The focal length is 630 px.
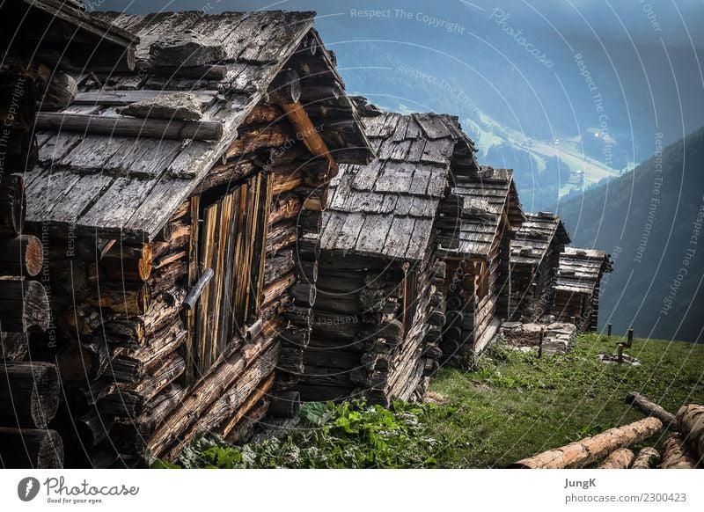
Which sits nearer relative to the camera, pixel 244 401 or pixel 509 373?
pixel 244 401

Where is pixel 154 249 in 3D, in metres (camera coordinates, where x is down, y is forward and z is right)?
(-0.05, 4.31, -1.35)

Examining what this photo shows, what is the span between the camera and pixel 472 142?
10.8 metres

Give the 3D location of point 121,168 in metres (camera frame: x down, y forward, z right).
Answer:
(-0.52, 3.75, -1.37)

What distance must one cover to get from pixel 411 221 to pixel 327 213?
1.18 metres

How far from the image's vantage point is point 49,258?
3672 mm

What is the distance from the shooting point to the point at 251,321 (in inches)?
248

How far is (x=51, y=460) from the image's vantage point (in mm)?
3262

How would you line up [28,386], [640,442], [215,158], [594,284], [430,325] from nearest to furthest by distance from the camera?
[28,386], [215,158], [640,442], [430,325], [594,284]

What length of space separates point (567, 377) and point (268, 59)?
1073 centimetres

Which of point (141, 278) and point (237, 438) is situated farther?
point (237, 438)

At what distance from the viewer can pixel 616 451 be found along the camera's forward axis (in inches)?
256

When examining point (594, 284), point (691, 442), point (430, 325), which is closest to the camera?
point (691, 442)

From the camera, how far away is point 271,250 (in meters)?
6.60

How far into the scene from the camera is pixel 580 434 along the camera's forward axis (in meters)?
8.86

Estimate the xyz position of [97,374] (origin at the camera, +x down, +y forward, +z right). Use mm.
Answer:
(731, 3895, -1574)

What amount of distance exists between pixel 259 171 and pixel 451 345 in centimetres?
919

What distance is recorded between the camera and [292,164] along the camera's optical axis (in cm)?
682

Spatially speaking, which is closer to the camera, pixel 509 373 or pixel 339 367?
pixel 339 367

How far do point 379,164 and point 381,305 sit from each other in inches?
90.8

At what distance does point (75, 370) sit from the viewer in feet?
12.8

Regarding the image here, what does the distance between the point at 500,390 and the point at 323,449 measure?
708 centimetres

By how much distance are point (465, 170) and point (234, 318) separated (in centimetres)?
717
